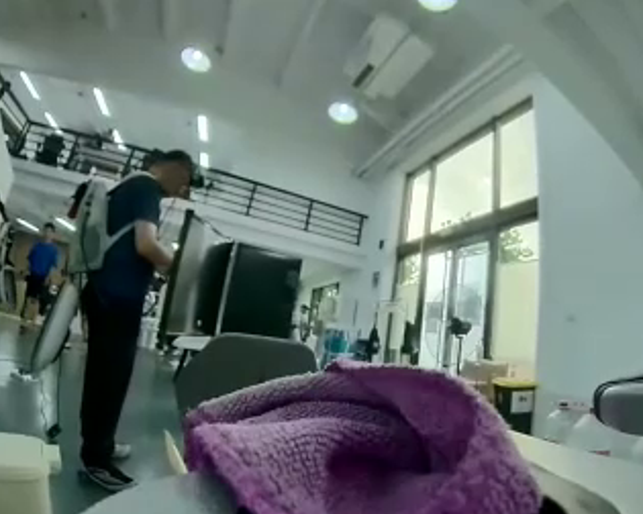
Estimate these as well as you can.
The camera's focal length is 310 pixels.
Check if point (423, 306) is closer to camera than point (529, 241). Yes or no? No.
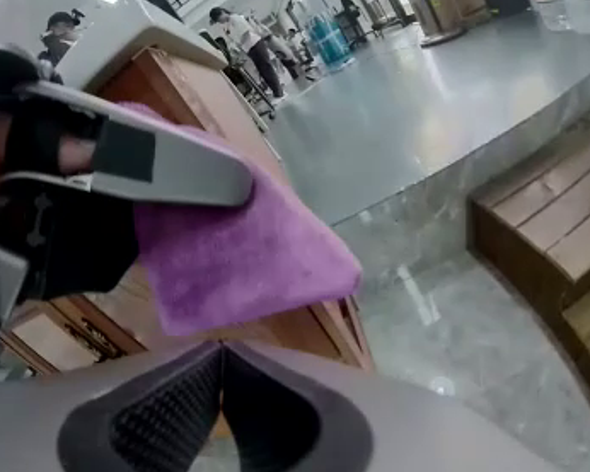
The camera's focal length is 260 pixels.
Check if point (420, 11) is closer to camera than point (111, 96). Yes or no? No.
